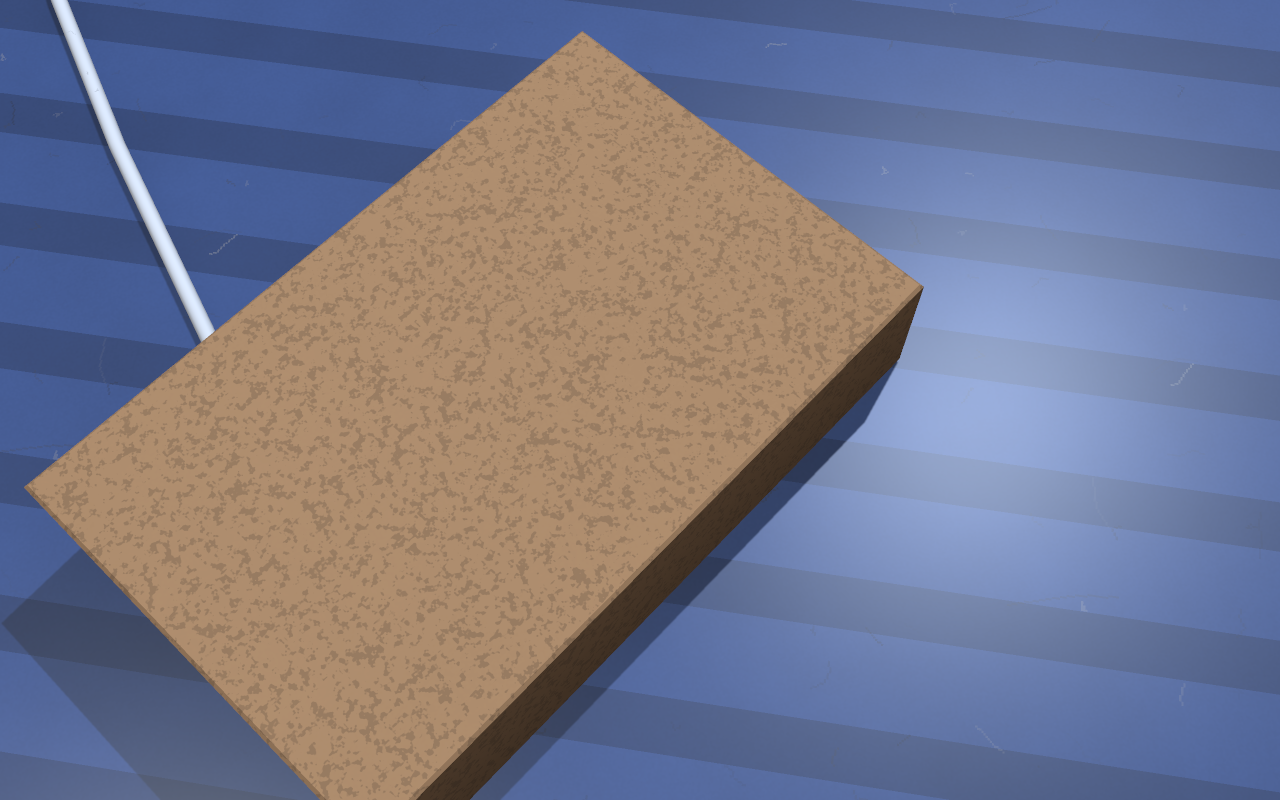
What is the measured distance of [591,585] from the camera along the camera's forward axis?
0.281 m

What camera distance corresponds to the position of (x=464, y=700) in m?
0.271

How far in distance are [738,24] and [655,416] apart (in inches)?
5.48

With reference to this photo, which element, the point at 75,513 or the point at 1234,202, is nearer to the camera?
the point at 75,513

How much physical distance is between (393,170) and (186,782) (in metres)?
0.156

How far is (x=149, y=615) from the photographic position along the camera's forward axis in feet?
0.915

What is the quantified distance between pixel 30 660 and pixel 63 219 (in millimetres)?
113

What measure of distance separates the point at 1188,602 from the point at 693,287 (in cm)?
12.8

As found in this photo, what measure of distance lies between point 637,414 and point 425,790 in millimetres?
85

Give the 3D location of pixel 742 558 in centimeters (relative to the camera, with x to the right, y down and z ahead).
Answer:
(2.3, 3.5, 32.1)

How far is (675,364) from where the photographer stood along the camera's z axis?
303 mm

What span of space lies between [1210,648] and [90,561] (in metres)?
0.244

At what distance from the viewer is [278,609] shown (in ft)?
0.916

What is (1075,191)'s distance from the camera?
36.4 cm

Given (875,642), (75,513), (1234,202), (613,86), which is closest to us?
(75,513)

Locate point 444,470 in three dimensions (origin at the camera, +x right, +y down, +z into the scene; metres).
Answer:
(-0.039, 0.014, 0.292)

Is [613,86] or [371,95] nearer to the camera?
[613,86]

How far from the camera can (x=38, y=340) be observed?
1.132ft

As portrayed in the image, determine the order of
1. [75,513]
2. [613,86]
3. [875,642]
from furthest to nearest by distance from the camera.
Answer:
1. [613,86]
2. [875,642]
3. [75,513]

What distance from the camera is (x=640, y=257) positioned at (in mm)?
315

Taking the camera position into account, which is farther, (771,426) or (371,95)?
(371,95)

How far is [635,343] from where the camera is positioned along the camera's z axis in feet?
1.001

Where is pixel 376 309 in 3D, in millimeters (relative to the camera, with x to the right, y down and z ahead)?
(-56, -19, 309)
